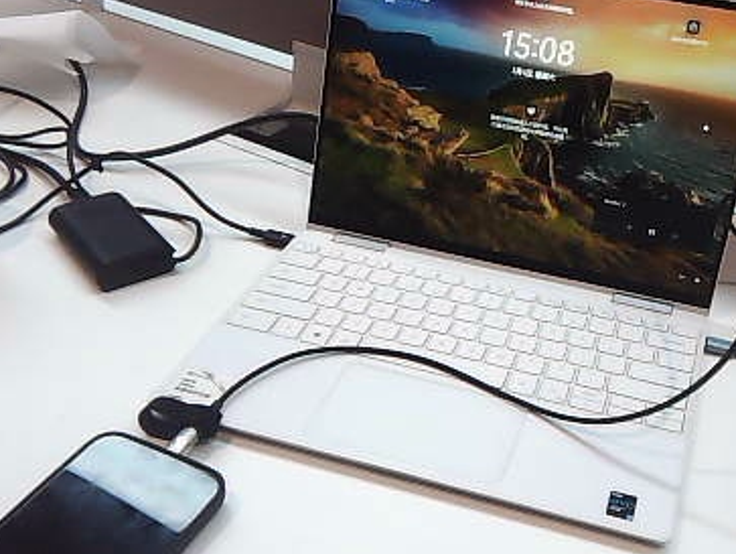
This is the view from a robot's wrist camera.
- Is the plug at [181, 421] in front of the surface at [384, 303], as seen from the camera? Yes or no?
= Yes
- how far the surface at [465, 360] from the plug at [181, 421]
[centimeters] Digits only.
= 16.9
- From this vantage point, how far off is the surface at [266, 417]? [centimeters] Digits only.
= 52.3
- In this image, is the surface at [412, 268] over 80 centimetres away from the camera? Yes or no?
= No
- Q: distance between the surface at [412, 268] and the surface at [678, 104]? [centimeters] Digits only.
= 20.8
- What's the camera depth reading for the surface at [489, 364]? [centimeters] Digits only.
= 55.6
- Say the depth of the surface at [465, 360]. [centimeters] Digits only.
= 56.1
